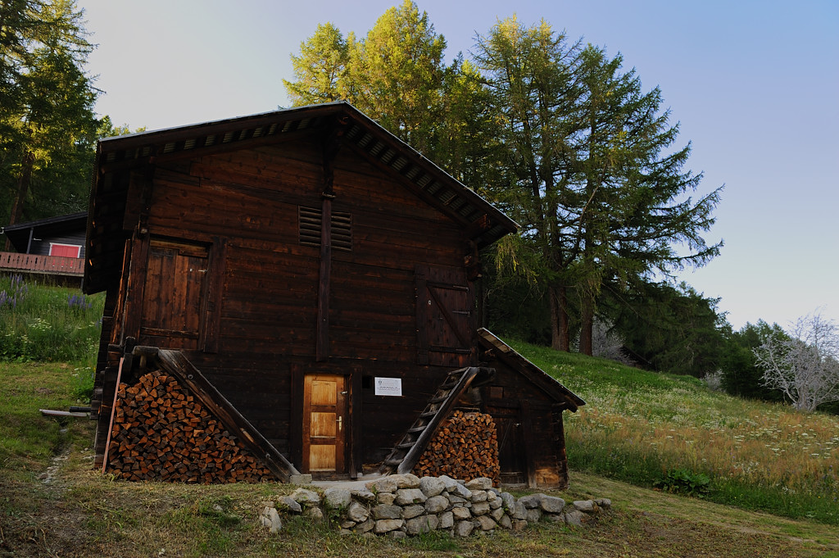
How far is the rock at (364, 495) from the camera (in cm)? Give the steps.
Endpoints: (353, 497), (374, 494)
Actual span ≈ 31.9 cm
Span in the image = √((374 − 353)² + (497 − 494)²) = 21 px
Focal length ≈ 650 px
Depth = focal length × actual span ÷ span in the image = 650 × 31.9 ÷ 21 = 987.4 cm
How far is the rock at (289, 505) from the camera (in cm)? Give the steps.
Endpoints: (277, 498), (302, 511)
Actual span ≈ 37.9 cm
Span in the image = √((302 − 277)² + (511 − 498)²) = 28 px
Depth = focal length × actual span ÷ span in the image = 650 × 37.9 ÷ 28 = 879.8 cm
